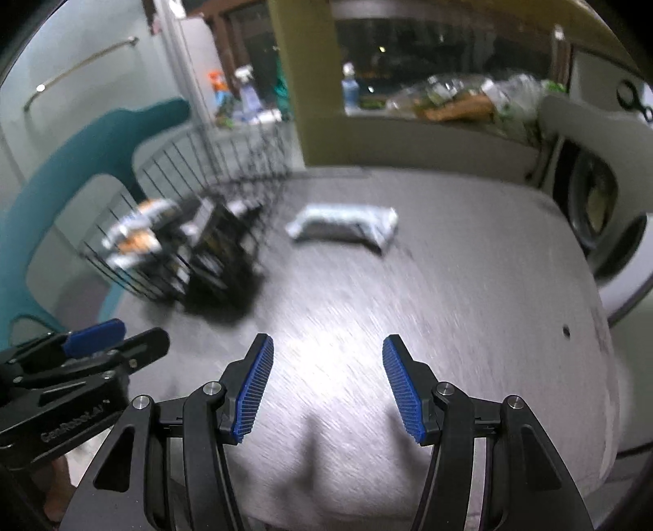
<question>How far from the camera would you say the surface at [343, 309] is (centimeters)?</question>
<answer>approx. 21.9 cm</answer>
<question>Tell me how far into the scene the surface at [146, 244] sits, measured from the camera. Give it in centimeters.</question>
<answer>approx. 20.5 cm</answer>
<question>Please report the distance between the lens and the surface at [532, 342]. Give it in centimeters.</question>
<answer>approx. 16.7 cm</answer>
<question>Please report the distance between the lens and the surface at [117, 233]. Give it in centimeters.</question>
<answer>approx. 19.4 cm</answer>
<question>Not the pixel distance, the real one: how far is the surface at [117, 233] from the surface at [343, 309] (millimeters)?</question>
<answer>approx. 246 mm</answer>
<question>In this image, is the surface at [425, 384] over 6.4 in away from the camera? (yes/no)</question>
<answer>no</answer>
